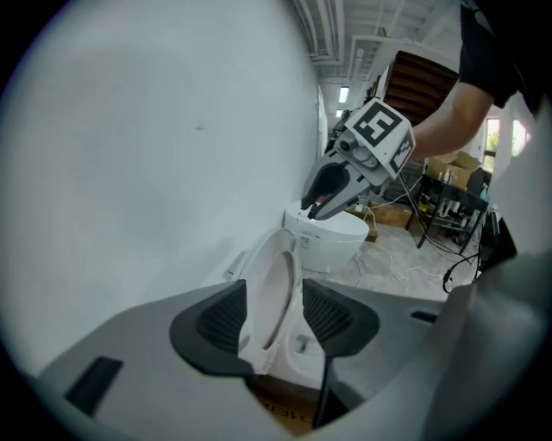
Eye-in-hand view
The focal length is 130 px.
| point (161,173) depth estimate | 8.7 inches |
| lens-to-point (168,171) distance | 9.3 inches |
| estimated depth of point (245,208) | 21.5 inches |
| point (297,124)-point (389,247) closer to camera | point (297,124) |
| which nearer point (325,262) vs point (181,121) | point (181,121) |
